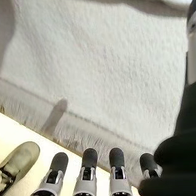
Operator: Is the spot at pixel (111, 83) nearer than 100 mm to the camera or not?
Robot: no
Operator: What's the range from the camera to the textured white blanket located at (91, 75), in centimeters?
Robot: Its depth is about 30.2 cm.
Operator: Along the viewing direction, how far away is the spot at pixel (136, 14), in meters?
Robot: Somewhere near 0.288 m.
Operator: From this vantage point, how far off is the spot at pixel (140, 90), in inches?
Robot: Roughly 12.0 in.
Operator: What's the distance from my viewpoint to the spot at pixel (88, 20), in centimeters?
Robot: I'd estimate 29.1 cm.
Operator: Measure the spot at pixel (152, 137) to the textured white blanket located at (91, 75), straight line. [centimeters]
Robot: My estimate is 14.5 cm.
